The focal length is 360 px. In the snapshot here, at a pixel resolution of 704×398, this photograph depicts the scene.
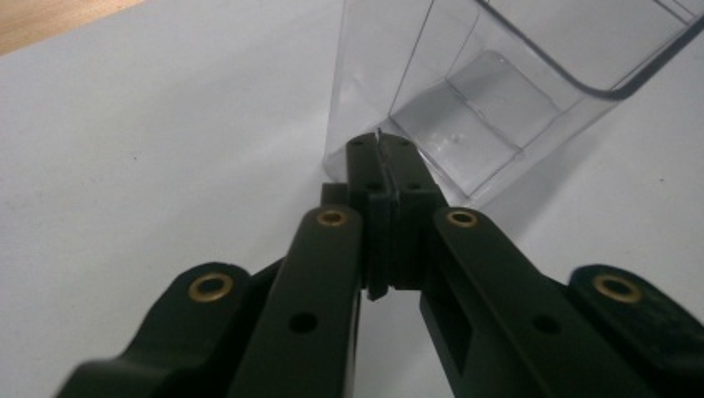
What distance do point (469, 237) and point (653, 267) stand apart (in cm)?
13.9

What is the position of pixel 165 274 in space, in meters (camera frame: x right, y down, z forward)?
(-0.068, 0.027, 0.130)

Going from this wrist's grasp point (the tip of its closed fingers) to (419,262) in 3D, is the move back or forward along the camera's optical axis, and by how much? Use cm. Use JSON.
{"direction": "back", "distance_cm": 1.8}

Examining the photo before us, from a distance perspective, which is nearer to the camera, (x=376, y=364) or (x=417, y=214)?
(x=417, y=214)

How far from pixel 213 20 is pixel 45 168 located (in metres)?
0.103

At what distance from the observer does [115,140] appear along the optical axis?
0.149m

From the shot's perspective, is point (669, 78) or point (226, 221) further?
point (669, 78)

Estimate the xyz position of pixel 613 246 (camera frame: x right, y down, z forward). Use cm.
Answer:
(11.7, 2.1, 16.0)

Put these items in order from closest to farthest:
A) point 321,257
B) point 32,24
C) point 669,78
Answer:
point 321,257 → point 32,24 → point 669,78

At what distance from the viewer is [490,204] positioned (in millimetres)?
160

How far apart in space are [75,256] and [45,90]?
0.079 m

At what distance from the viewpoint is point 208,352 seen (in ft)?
0.168

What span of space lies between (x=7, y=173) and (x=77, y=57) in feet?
0.201

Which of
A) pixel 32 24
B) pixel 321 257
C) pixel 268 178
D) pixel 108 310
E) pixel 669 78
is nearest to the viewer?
pixel 321 257

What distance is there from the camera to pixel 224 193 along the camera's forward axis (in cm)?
14.6

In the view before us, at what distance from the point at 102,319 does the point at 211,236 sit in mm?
44

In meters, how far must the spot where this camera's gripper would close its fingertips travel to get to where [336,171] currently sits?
0.048

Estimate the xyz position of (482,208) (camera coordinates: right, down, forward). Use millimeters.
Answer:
(57, 4, 159)

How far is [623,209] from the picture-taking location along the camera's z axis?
0.168m

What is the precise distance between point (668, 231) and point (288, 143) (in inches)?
7.11

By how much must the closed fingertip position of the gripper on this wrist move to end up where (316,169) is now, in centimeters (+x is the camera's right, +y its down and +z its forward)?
(-2.0, -0.8, 4.8)

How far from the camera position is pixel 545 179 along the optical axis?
6.66 inches

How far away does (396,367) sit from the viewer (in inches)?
5.05

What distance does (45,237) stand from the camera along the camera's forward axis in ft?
0.425

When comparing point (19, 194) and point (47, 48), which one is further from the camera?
point (47, 48)

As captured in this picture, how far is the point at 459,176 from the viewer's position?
6.29 inches

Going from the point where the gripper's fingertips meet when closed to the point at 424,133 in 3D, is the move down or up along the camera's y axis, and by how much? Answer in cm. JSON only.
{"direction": "up", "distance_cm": 2.6}
